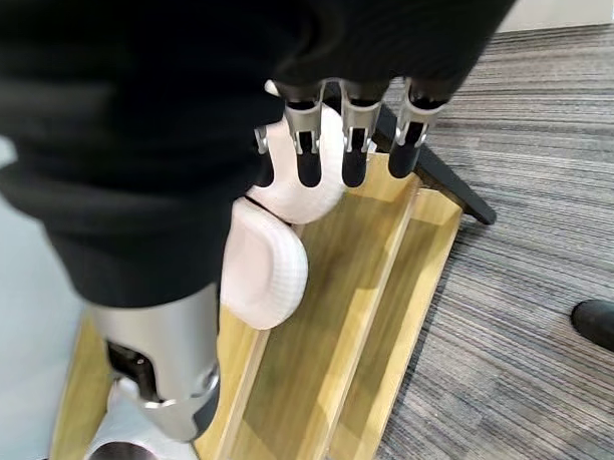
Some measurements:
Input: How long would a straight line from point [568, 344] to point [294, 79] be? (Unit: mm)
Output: 601 millimetres
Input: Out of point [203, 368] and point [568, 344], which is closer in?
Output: Point [203, 368]
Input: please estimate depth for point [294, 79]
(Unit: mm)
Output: 75 millimetres
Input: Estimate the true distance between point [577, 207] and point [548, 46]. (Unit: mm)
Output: 285 millimetres
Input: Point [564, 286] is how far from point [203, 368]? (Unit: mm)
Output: 606 millimetres
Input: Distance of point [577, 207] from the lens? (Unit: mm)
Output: 502 millimetres
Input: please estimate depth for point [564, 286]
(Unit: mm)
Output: 493 millimetres
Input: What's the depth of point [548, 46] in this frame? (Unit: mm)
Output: 558 millimetres
